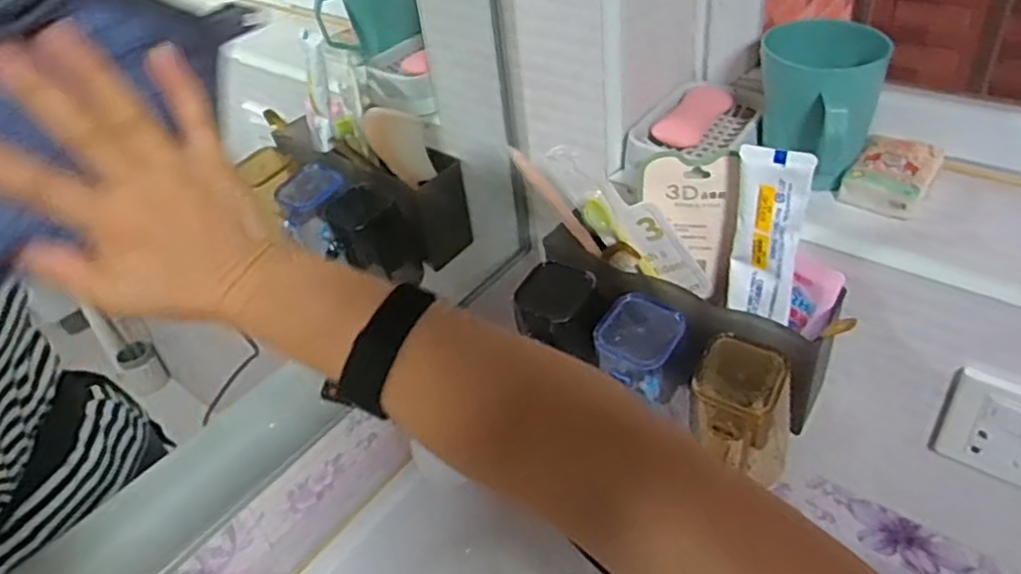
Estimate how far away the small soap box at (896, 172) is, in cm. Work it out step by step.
Edges: (854, 163), (930, 187)
True span ≈ 6.1 cm
Apparent span = √((930 - 854)² + (187 - 163)²) = 80 px
Focal length ≈ 680 px
Depth = focal length × true span / apparent span = 680 × 6.1 / 80 = 51.9 cm
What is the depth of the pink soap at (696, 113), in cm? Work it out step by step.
Edges: (663, 146), (723, 88)
True span ≈ 7.0 cm
Apparent span = √((723 - 663)² + (146 - 88)²) = 83 px
Depth = focal length × true span / apparent span = 680 × 7.0 / 83 = 57.3 cm
